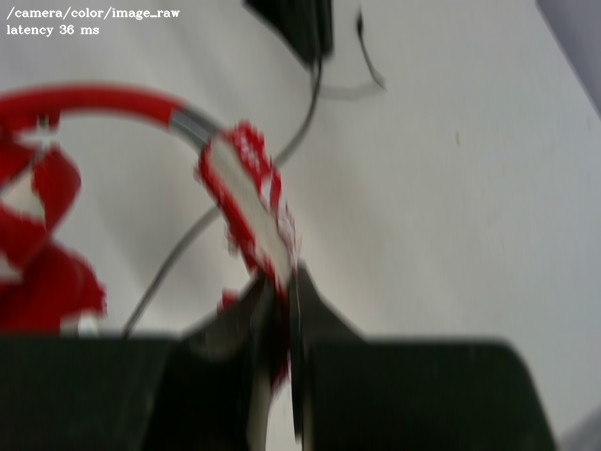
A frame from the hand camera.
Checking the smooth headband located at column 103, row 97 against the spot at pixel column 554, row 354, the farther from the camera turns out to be the spot at pixel column 554, row 354.
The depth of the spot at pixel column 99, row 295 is 17.8 cm.
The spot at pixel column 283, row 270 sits 11.7 cm from the camera.
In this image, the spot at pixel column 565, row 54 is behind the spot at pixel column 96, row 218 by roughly 12.2 cm.
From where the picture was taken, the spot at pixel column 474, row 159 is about 47.5 cm away.
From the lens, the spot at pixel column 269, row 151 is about 43.5 cm away.
